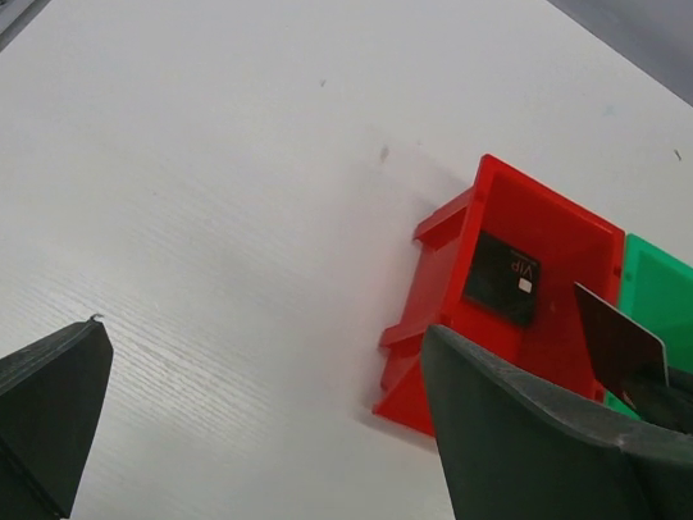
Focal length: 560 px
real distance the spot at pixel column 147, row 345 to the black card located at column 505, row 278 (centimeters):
26
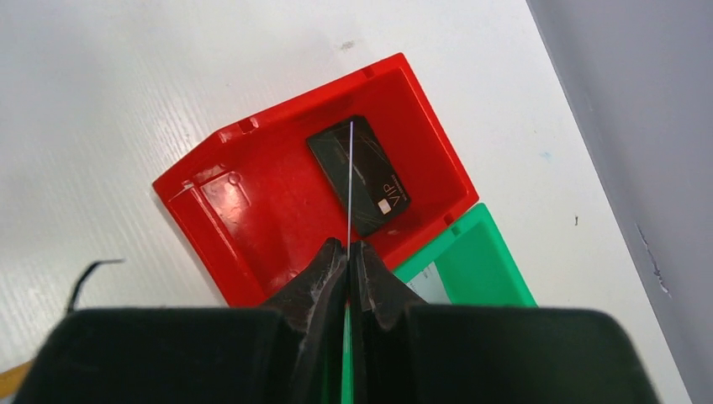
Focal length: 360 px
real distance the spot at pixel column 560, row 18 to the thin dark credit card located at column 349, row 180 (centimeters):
38
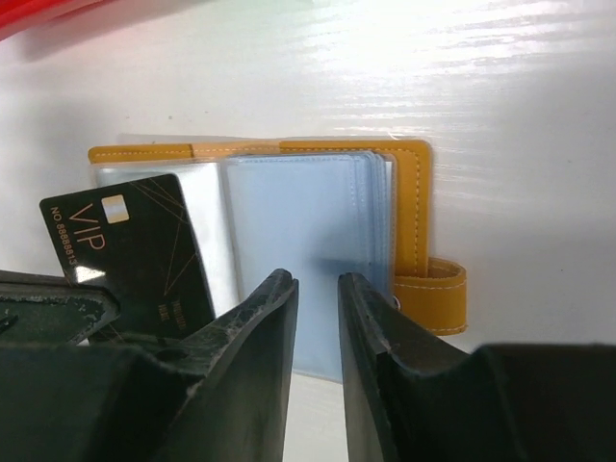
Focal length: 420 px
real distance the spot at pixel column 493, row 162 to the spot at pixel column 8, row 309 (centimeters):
19
